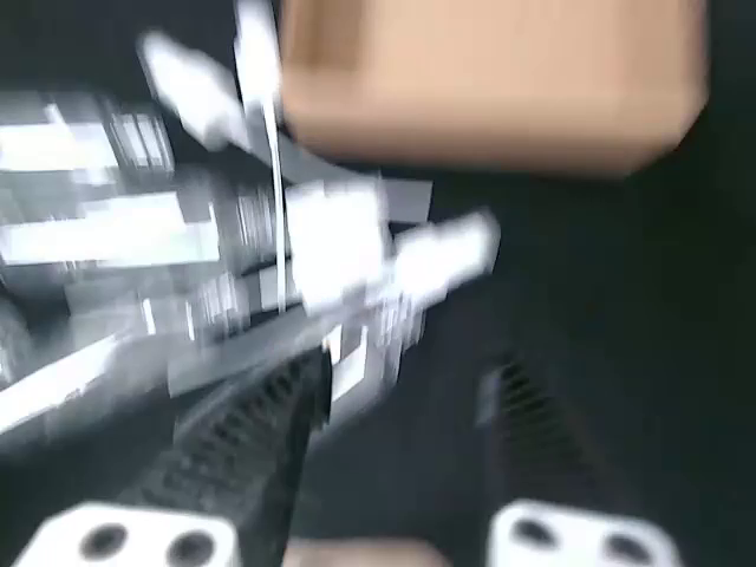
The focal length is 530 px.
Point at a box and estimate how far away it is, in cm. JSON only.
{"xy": [486, 77], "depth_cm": 23.3}
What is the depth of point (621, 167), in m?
0.230
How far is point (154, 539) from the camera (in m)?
0.075
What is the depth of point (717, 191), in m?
0.231
